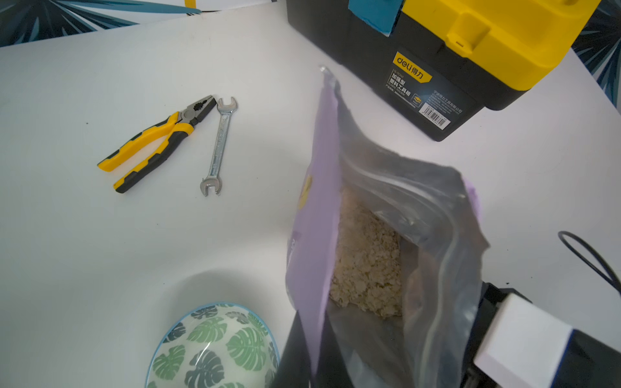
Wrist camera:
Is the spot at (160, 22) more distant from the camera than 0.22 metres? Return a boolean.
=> True
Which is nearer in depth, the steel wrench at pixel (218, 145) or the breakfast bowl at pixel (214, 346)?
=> The breakfast bowl.
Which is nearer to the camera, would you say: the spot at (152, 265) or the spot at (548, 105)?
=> The spot at (152, 265).
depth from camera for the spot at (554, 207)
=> 0.319 metres.
